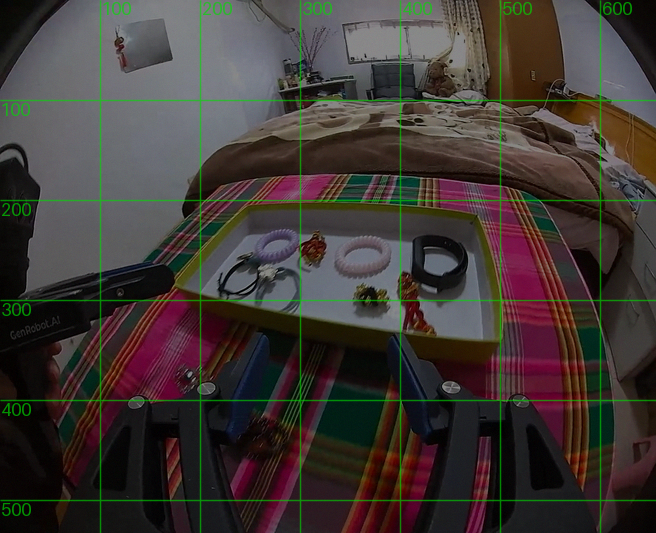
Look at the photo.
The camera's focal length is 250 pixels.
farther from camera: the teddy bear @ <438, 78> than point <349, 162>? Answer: Yes.
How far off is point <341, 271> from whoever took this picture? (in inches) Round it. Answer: 9 in.
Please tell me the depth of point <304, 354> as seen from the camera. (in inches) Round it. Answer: 7 in.
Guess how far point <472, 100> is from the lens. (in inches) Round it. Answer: 67 in.
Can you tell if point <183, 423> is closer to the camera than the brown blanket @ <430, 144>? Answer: Yes.
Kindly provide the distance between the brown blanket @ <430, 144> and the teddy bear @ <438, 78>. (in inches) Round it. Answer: 83 in.
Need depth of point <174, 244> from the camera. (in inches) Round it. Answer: 14 in.
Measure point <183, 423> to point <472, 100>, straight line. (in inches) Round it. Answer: 110 in.
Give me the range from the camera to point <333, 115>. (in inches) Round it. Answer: 41 in.
